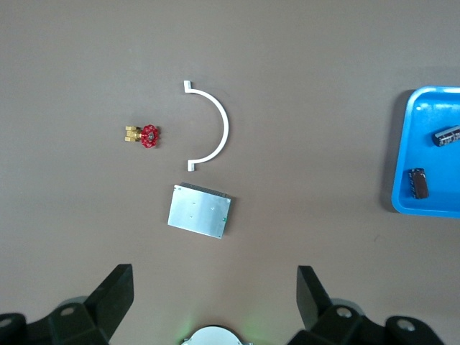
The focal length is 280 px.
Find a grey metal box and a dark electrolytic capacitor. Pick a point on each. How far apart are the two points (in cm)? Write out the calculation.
Grey metal box: pixel (200, 208), depth ≈ 62.7 cm
Dark electrolytic capacitor: pixel (417, 177), depth ≈ 57.6 cm
Difference across the image ≈ 46.4 cm
Depth difference = 62.7 - 57.6 = 5.1 cm
Distance = sqrt(difference across the image^2 + depth difference^2) = sqrt(46.4^2 + 5.1^2) = 46.7 cm
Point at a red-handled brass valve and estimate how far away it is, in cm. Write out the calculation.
Location: (147, 136)
Opposite edges: (126, 136), (158, 136)
Apparent size = 158 - 126 = 32 px
Physical size ≈ 7.3 cm
Depth = focal length * physical size / apparent size = 280 * 7.3 / 32 = 63.9 cm
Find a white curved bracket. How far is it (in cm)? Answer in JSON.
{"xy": [187, 84], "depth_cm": 59.6}
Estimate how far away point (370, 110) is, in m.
0.587
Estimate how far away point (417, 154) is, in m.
0.592
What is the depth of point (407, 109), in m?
0.551
